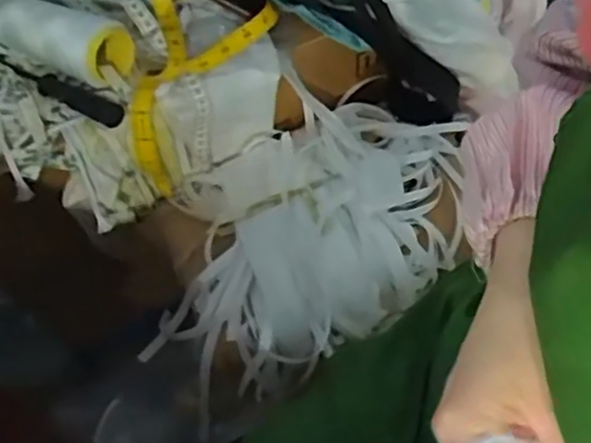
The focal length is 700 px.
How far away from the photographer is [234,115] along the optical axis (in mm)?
717

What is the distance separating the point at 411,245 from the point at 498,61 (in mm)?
229

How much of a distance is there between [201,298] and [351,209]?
170 millimetres

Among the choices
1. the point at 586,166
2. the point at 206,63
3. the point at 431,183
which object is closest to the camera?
the point at 586,166

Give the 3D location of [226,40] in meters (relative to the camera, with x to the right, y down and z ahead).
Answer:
(-0.064, -0.170, 0.662)

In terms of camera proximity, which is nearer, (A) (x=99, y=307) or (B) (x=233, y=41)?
(B) (x=233, y=41)

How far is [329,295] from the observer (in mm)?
684

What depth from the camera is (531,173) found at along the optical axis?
0.331 meters

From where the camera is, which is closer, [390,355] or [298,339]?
[390,355]

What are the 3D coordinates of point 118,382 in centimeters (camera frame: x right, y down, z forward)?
(-27.2, 25.0, 113.5)

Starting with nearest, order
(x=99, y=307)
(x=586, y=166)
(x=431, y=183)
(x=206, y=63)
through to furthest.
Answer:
1. (x=586, y=166)
2. (x=206, y=63)
3. (x=431, y=183)
4. (x=99, y=307)

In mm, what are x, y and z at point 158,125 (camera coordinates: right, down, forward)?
(-131, -94, 691)

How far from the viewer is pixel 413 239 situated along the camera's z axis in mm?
705

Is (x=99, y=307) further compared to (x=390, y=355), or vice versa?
(x=99, y=307)

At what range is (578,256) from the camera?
229 mm

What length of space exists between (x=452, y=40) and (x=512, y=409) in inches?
19.16

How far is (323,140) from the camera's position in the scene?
73.7 centimetres

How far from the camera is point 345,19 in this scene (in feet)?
2.299

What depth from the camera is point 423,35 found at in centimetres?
67.0

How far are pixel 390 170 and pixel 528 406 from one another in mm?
454

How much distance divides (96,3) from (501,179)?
1.664 ft

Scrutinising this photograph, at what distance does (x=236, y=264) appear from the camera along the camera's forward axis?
0.691 meters

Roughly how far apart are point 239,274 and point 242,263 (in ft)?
0.037
